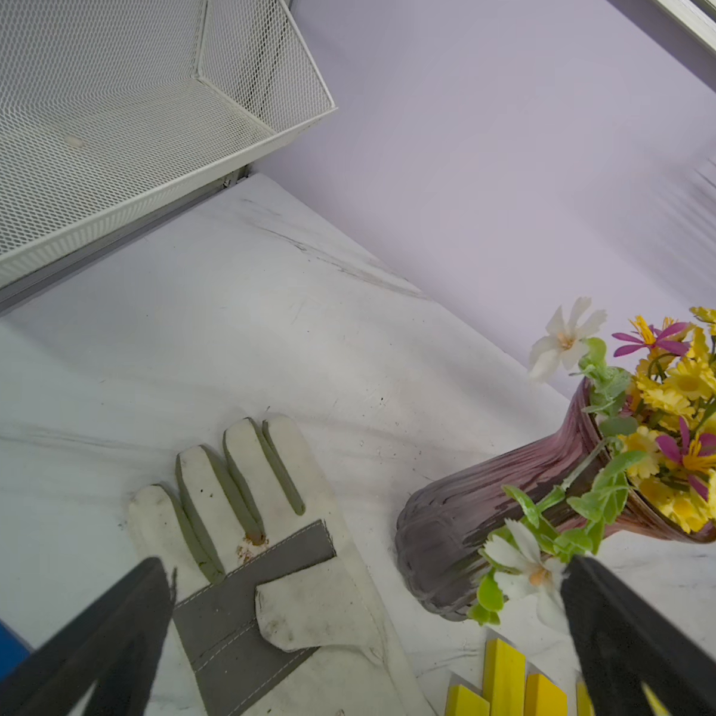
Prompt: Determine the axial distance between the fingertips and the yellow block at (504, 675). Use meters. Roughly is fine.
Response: Approximately 0.12 meters.

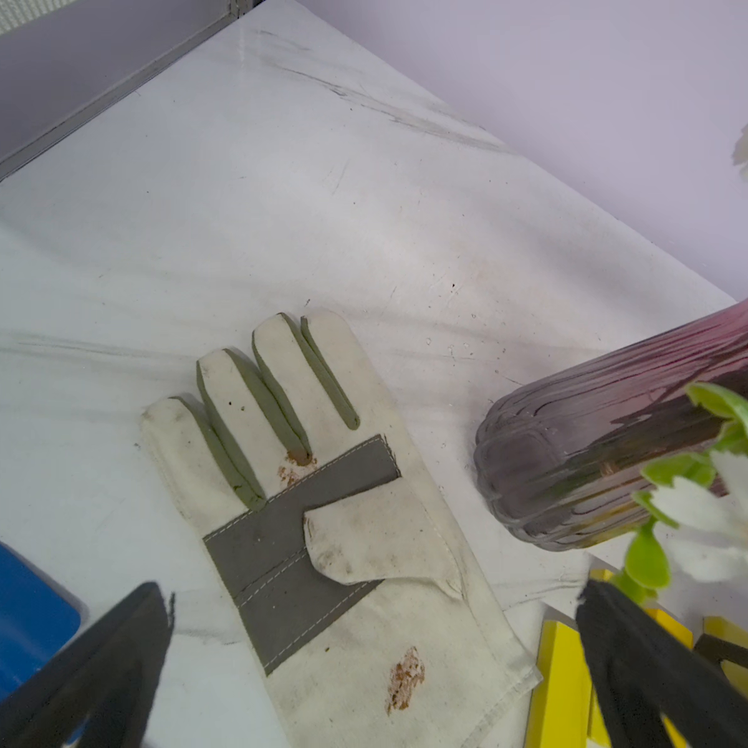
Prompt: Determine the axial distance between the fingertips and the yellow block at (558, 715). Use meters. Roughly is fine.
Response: Approximately 0.07 meters.

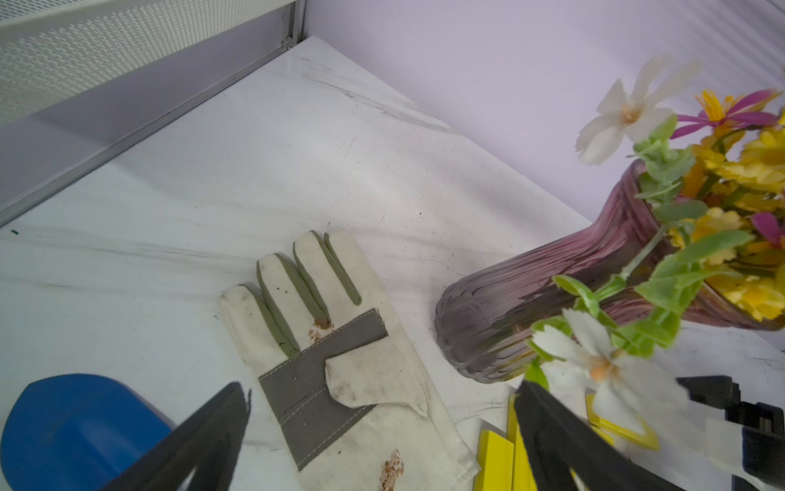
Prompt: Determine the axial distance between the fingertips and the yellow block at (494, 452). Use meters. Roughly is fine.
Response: Approximately 0.09 meters.

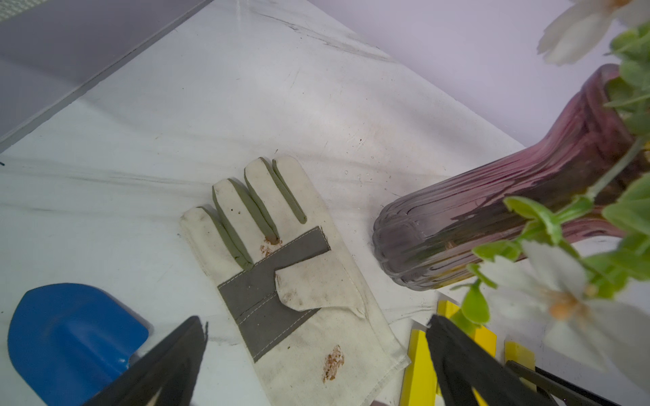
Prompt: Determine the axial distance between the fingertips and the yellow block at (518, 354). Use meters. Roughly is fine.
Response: Approximately 0.11 meters.

